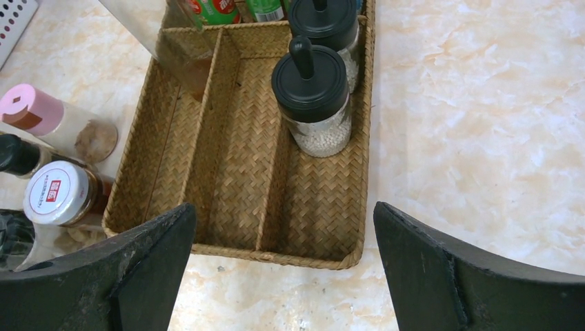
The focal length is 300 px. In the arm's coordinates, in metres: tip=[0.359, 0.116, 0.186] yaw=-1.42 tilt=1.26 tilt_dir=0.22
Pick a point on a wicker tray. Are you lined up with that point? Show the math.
Wicker tray: at (212, 156)
Where the gripper would land if it went straight down: (322, 249)
Offset right in the picture ≈ -0.118 m
Offset up in the picture ≈ 0.100 m
Picture right, in the arm's axes = (cos(yaw), sin(yaw)) = (cos(-1.42), sin(-1.42)) = (0.150, -0.989)
Picture up, in the arm's axes = (-sin(yaw), cos(yaw)) = (0.989, 0.150)
Move = offset right × picture right + offset up × picture up = -0.118 × (0.150, -0.989) + 0.100 × (0.989, 0.150) = (0.081, 0.132) m
Goal = tip + move = (0.359, 0.116) + (0.081, 0.132) = (0.440, 0.248) m
Length of the move = √(0.081² + 0.132²) = 0.155 m
Lined up (within 0.02 m)? 0.155 ≥ 0.02, so no
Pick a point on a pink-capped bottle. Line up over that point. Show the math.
Pink-capped bottle: at (70, 127)
Where the gripper would land if it went straight down: (322, 249)
Offset right in the picture ≈ -0.281 m
Offset up in the picture ≈ 0.133 m
Picture right, in the arm's axes = (cos(yaw), sin(yaw)) = (cos(-1.42), sin(-1.42)) = (0.150, -0.989)
Picture up, in the arm's axes = (-sin(yaw), cos(yaw)) = (0.989, 0.150)
Move = offset right × picture right + offset up × picture up = -0.281 × (0.150, -0.989) + 0.133 × (0.989, 0.150) = (0.089, 0.298) m
Goal = tip + move = (0.359, 0.116) + (0.089, 0.298) = (0.448, 0.414) m
Length of the move = √(0.089² + 0.298²) = 0.311 m
Lined up before the move (within 0.02 m)? 0.311 ≥ 0.02, so no
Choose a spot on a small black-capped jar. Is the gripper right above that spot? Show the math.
Small black-capped jar: at (310, 79)
Where the gripper would land if it went straight down: (322, 249)
Offset right in the picture ≈ 0.008 m (measured parallel to the ground, though from here the point appears left of the landing spot)
Offset up in the picture ≈ 0.117 m
Picture right, in the arm's axes = (cos(yaw), sin(yaw)) = (cos(-1.42), sin(-1.42)) = (0.150, -0.989)
Picture up, in the arm's axes = (-sin(yaw), cos(yaw)) = (0.989, 0.150)
Move = offset right × picture right + offset up × picture up = 0.008 × (0.150, -0.989) + 0.117 × (0.989, 0.150) = (0.117, 0.010) m
Goal = tip + move = (0.359, 0.116) + (0.117, 0.010) = (0.476, 0.126) m
Length of the move = √(0.117² + 0.010²) = 0.117 m
Lined up (within 0.02 m)? 0.117 ≥ 0.02, so no
